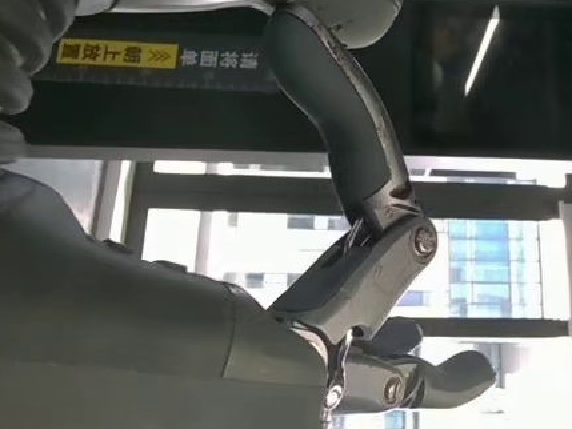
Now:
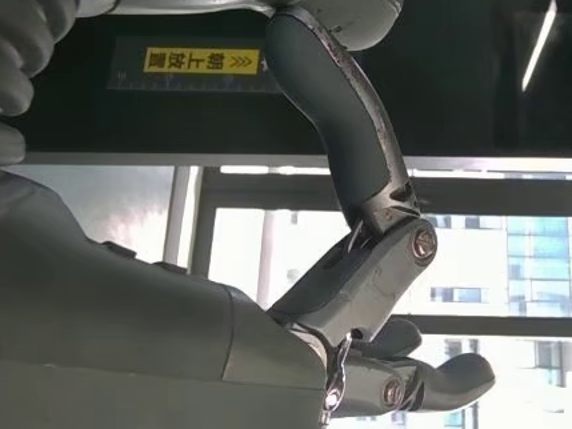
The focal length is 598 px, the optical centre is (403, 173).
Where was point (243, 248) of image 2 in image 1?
[178, 250]
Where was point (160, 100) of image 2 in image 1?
[74, 93]
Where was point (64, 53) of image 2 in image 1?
out of view
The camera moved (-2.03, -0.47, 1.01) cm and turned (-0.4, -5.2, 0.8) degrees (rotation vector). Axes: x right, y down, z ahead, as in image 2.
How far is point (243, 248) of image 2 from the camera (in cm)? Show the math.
Match in image 1: (178, 250)
Lens distortion: small
With the camera's turn undone = (178, 250) rotated by (0.4, 5.2, -0.8) degrees = (239, 246)
Shift in x = 239 - 243 = -4 px, too small to triangulate
Depth by eye ≈ 256.0 cm
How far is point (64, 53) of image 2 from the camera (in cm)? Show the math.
Match in image 1: out of view, so can't triangulate
Depth by eye ≈ 45.3 cm
